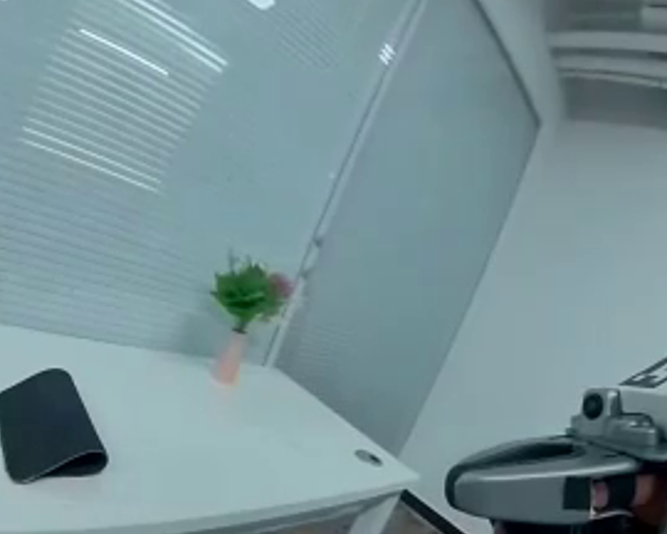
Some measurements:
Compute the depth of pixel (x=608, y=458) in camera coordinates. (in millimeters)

approximately 164 mm

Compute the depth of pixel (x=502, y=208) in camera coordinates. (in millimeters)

approximately 1956 mm

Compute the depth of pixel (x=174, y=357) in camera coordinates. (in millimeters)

approximately 921 mm

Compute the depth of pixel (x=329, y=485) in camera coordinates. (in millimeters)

approximately 577 mm

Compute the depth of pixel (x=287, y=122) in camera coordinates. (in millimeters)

approximately 1069 mm

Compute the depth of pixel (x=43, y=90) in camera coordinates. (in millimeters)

approximately 672 mm

